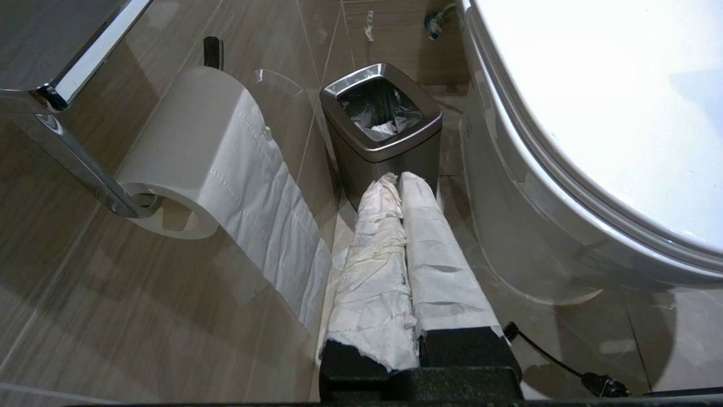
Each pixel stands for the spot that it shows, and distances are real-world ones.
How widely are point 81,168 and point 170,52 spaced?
18.7cm

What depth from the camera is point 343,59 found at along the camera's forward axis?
1.055m

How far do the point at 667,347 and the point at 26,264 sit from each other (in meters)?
0.932

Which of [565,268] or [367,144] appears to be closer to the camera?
[565,268]

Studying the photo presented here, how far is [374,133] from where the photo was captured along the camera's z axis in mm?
842

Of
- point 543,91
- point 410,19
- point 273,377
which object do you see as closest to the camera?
point 543,91

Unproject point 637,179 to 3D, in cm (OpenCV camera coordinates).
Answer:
(26.8, -3.1, 35.1)

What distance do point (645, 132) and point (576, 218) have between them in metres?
0.111

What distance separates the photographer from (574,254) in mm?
441

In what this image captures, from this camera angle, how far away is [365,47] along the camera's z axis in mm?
1147

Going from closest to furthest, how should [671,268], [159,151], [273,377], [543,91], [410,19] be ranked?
[159,151] → [671,268] → [543,91] → [273,377] → [410,19]

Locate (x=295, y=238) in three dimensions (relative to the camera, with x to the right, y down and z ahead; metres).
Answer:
(-0.066, 0.028, 0.361)

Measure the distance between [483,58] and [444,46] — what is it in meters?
0.576

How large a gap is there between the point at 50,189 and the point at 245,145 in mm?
116

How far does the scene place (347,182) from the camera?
2.795 ft

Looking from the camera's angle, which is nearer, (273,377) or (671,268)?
(671,268)

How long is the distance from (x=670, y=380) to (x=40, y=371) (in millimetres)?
895

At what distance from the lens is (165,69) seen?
30.5 cm

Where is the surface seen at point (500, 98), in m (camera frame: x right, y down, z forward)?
(0.187, -0.153, 0.494)

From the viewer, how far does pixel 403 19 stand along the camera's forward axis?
1008 millimetres

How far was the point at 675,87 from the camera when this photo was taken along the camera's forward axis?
1.281 feet

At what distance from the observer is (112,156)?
0.845 ft

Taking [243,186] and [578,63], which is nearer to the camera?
[243,186]
